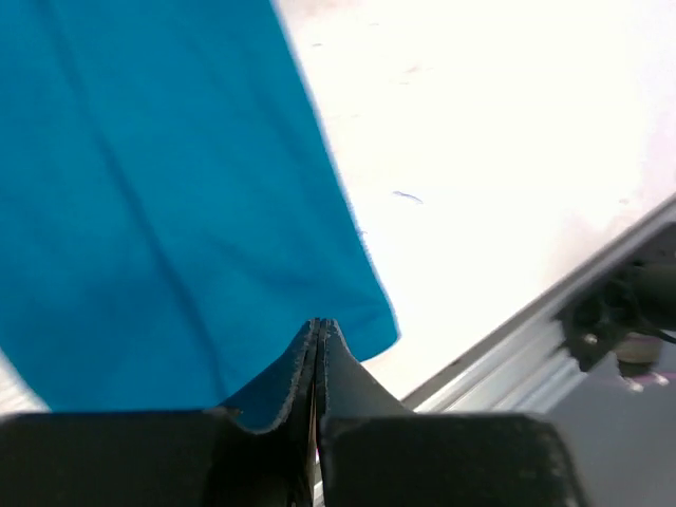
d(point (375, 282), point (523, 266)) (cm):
15.1
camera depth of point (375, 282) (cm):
28.2
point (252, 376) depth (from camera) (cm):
24.8
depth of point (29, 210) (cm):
19.3
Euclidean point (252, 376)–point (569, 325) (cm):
28.7
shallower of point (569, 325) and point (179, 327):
point (179, 327)
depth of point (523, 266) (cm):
35.3
